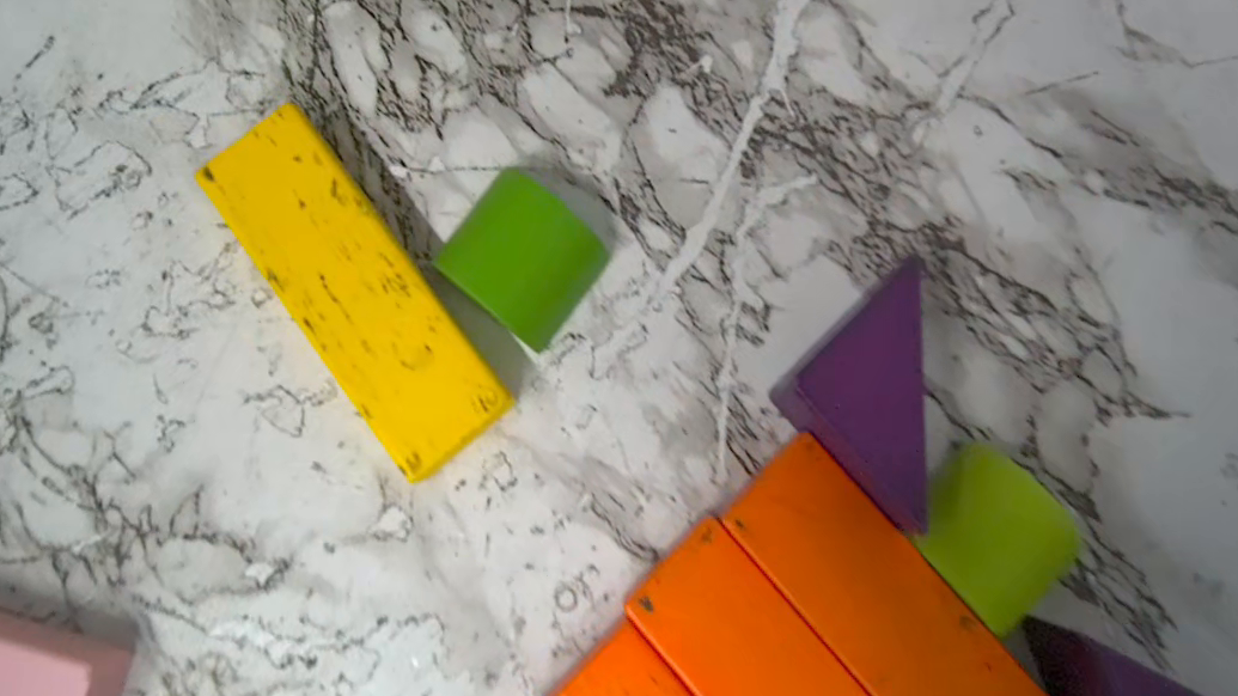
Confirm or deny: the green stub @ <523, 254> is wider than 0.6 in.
Yes.
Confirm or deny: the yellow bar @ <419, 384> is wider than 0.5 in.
Yes.
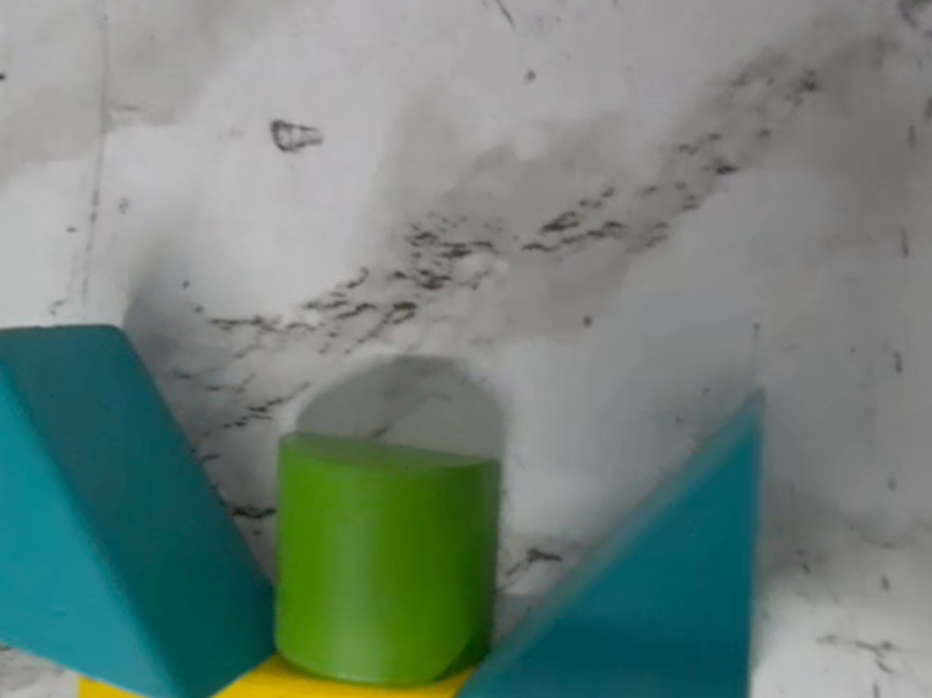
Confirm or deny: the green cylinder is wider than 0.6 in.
Yes.
